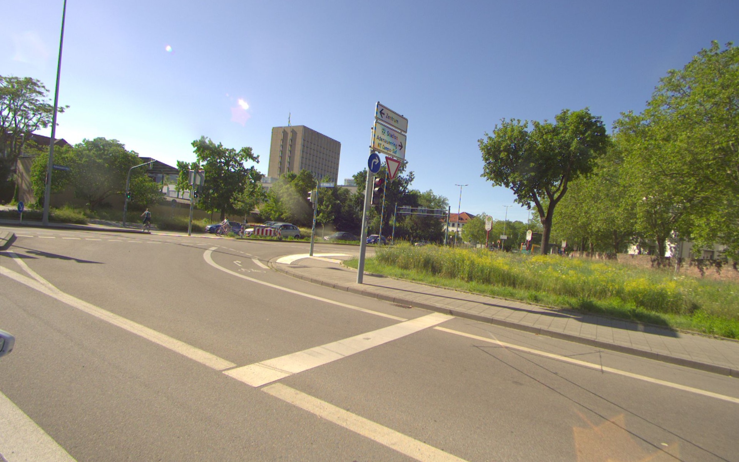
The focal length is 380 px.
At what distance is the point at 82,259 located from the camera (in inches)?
406

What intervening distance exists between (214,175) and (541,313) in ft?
160

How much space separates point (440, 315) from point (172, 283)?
238 inches

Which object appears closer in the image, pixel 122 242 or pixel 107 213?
pixel 122 242

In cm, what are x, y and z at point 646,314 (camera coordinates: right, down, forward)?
(714, 183, 985)

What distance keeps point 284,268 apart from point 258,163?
45.3 meters

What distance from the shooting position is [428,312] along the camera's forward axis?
890 centimetres

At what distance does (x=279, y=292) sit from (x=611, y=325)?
26.1ft

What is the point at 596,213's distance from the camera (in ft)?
138

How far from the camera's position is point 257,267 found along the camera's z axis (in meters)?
13.7

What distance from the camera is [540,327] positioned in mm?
8141

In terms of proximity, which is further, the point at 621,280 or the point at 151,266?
the point at 621,280

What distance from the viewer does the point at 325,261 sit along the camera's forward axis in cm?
1689

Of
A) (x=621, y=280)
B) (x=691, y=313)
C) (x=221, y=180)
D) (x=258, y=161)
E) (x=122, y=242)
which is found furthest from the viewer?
(x=258, y=161)

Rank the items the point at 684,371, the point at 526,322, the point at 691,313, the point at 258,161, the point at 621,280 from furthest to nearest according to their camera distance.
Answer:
the point at 258,161, the point at 621,280, the point at 691,313, the point at 526,322, the point at 684,371

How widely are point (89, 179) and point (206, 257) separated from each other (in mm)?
32588

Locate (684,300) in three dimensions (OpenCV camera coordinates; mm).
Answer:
(8786, 1587, 10639)

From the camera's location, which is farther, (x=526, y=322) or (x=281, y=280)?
(x=281, y=280)

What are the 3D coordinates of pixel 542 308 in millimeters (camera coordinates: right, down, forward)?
(4687, 1779, 10383)

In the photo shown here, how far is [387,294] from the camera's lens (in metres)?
10.3

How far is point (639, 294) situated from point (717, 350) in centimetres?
351

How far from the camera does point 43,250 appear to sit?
36.1ft

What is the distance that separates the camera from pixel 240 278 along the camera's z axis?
34.7ft
